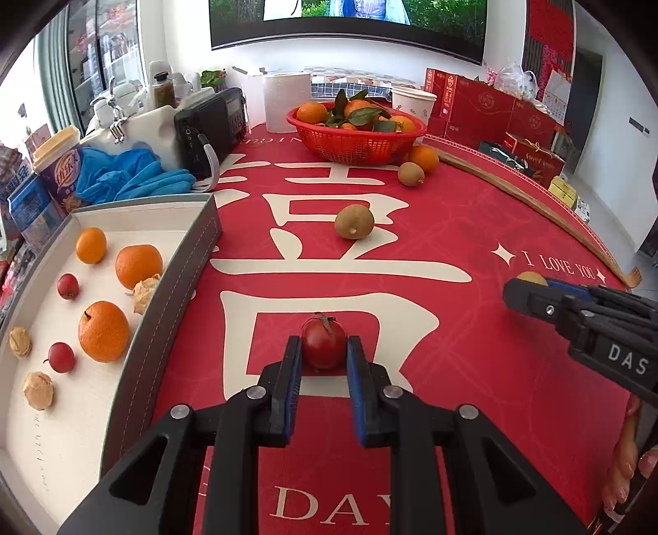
closer one (the small red fruit @ <324, 344>, the red tablecloth @ <473, 206>):
the small red fruit
closer one (the grey-walled tray @ <198, 255>, the point at <451, 249>):
the grey-walled tray @ <198, 255>
closer one (the point at <216, 321>, the point at <473, 436>):
the point at <473, 436>
closer one (the point at <231, 202>, the point at <439, 303>):
the point at <439, 303>
